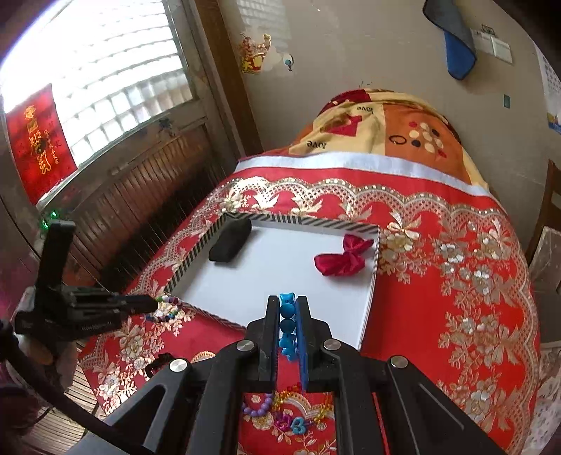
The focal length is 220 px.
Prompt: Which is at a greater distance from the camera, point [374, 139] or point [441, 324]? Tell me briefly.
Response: Point [374, 139], I'd say.

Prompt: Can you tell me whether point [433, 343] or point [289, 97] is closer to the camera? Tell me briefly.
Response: Point [433, 343] is closest.

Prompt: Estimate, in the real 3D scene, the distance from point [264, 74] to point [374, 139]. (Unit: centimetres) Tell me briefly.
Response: It comes to 52.5 cm.

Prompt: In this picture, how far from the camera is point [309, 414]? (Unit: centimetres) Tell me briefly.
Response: Point [309, 414] sits about 19.8 cm away.

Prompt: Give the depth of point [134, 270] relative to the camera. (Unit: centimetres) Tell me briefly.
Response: Its depth is about 54.5 cm.

